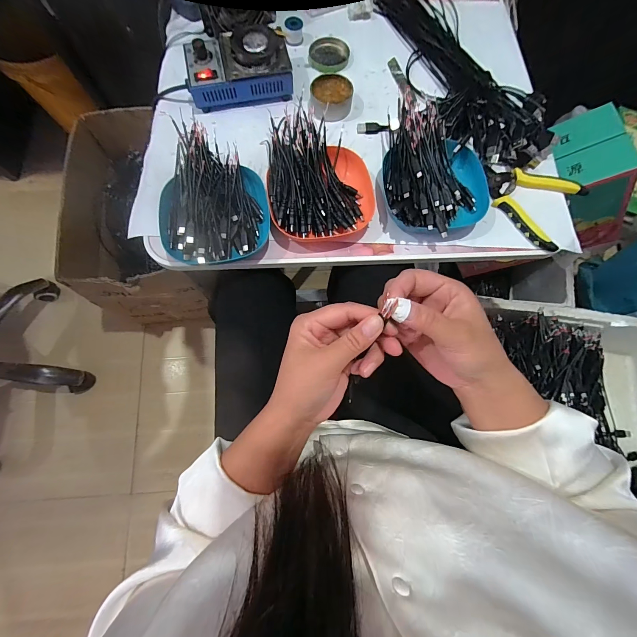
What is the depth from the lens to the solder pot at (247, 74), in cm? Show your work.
Edges: (186, 82), (292, 66)
Physical size across the line of sight ≈ 16.0 cm
Size in pixels = √((292 - 186)² + (82 - 66)²) = 107 px
Focal length ≈ 310 px
Distance = focal length × physical size / size in pixels = 310 × 16.0 / 107 = 46.4 cm
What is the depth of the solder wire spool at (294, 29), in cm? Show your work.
Edges: (293, 16), (293, 46)
Physical size across the line of sight ≈ 4.9 cm
Size in pixels = 46 - 16 = 30 px
Distance = focal length × physical size / size in pixels = 310 × 4.9 / 30 = 50.6 cm
